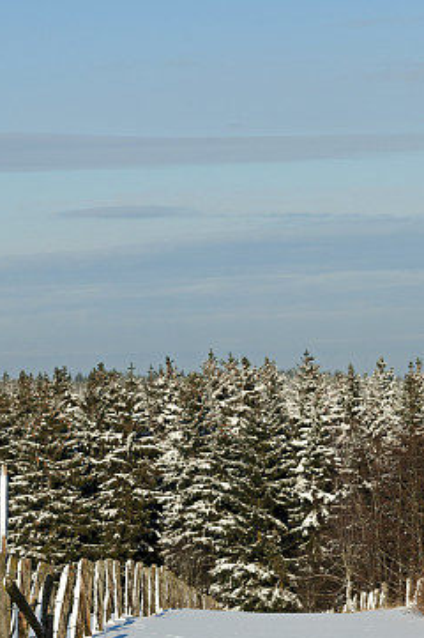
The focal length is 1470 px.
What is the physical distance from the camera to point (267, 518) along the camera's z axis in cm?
7671

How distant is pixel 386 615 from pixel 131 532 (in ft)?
148

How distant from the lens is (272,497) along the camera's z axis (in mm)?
77612

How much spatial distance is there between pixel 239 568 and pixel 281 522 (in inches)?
154

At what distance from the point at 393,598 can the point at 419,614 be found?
125 feet

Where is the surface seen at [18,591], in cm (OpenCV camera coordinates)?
(-222, 312, 1690)

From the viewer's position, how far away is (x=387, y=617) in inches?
1333

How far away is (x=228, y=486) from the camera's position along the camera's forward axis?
78244 mm

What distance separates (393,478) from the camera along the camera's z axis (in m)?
71.9

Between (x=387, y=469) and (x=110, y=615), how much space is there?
45258 millimetres

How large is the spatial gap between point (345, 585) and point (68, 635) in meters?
54.8

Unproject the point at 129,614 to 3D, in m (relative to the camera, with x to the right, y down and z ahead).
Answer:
(-1.89, 6.77, 33.72)

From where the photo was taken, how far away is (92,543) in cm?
7984

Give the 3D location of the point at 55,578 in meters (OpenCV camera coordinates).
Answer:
(-2.19, 3.64, 20.68)

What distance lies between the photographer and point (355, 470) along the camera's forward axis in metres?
78.0

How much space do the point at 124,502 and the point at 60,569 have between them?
59.0m

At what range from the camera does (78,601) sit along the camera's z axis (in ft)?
72.7

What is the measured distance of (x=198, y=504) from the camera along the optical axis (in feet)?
260
